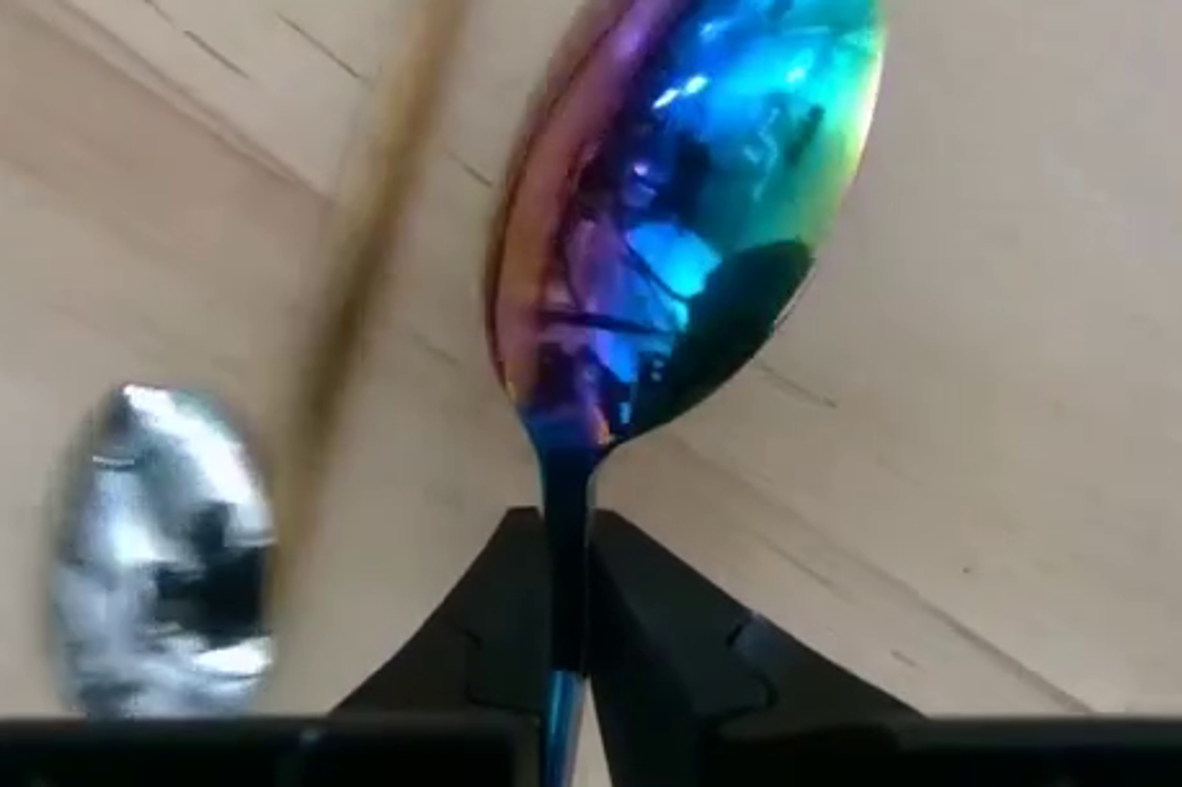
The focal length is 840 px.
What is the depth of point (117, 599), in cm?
12.9
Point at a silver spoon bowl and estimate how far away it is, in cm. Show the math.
Pixel: (163, 548)
Opposite edges: (52, 550), (272, 550)
Size in the image = 272 − 52 = 220 px
Real size ≈ 3.5 cm
Distance = focal length × real size / size in the image = 840 × 3.5 / 220 = 13.4 cm
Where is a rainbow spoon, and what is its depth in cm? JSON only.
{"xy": [703, 161], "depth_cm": 9.7}
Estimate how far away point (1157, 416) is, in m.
0.114
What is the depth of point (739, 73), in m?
0.095
